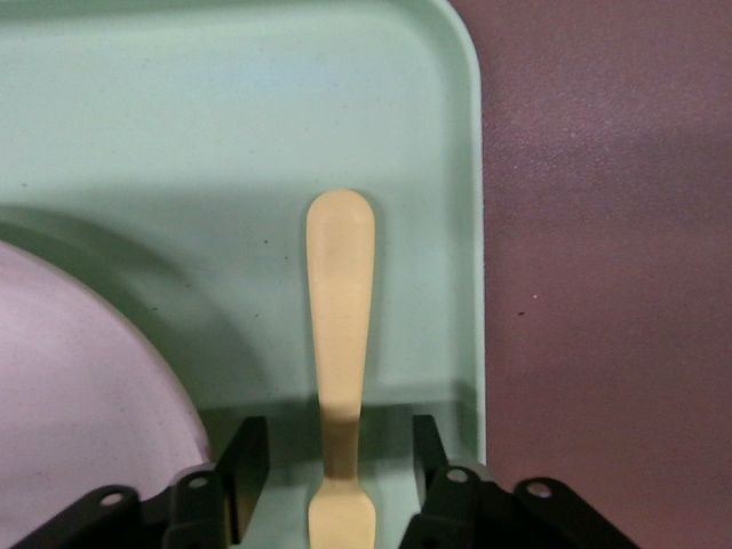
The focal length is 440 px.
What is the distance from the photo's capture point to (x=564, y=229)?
148mm

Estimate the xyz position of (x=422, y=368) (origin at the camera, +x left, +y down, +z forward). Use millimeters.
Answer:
(-19, 32, 155)

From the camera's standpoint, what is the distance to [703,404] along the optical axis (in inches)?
6.29

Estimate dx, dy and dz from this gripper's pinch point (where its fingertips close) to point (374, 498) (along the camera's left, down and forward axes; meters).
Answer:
(-0.013, 0.023, 0.001)

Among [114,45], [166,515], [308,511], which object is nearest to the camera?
[166,515]

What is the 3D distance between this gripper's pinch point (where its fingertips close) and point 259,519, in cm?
4.4

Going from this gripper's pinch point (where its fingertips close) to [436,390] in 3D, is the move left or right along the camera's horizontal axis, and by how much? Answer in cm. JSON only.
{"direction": "right", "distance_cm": 3.5}

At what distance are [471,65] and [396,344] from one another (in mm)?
92

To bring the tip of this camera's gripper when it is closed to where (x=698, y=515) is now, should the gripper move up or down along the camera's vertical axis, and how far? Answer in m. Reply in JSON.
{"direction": "down", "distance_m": 0.032}

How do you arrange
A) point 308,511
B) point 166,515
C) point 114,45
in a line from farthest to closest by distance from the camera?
point 308,511
point 114,45
point 166,515

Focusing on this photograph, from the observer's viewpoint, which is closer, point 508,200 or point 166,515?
point 166,515

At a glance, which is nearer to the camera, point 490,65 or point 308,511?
point 490,65

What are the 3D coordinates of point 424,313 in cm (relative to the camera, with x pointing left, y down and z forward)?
(-1.9, 1.3, 15.1)

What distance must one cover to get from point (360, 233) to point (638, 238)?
0.09 m

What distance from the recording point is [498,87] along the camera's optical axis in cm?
13.9

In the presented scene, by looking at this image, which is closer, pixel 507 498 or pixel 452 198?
pixel 507 498

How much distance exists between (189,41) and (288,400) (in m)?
0.12

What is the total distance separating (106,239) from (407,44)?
0.12 metres

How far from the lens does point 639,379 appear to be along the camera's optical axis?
158 millimetres

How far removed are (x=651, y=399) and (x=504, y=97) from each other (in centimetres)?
11.9

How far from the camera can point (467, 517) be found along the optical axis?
0.10 metres

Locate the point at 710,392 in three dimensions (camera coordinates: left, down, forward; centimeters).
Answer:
(-12.4, 4.2, 15.9)

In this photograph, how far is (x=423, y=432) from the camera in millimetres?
142

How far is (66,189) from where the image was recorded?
5.60 inches

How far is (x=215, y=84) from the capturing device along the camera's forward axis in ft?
0.45

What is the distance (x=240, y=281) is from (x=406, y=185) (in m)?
0.06

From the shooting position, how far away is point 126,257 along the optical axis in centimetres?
14.7
